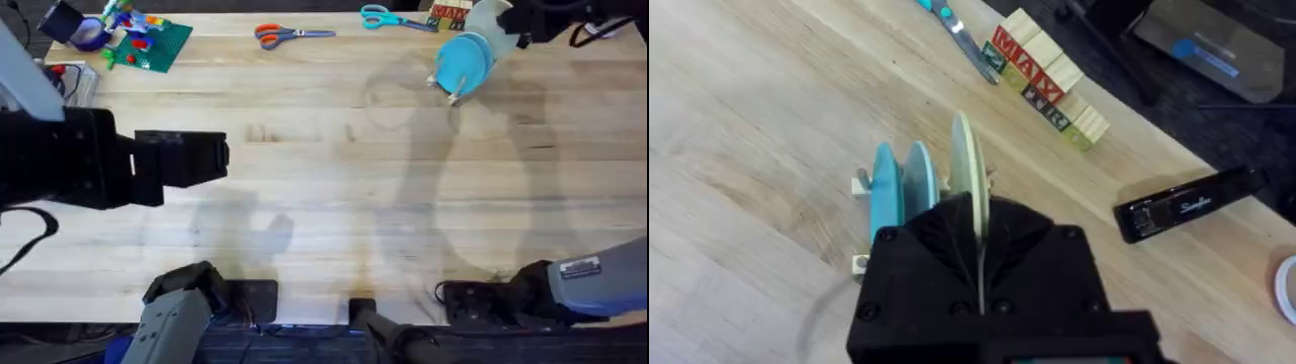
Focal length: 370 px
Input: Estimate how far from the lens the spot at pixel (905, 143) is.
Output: 35.9 cm
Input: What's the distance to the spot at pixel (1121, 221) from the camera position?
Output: 38.4 cm
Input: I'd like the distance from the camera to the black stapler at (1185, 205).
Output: 33.9 cm
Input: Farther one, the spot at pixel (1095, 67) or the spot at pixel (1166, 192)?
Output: The spot at pixel (1095, 67)
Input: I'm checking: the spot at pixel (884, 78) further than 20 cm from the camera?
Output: Yes
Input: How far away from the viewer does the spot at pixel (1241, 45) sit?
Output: 158.3 cm
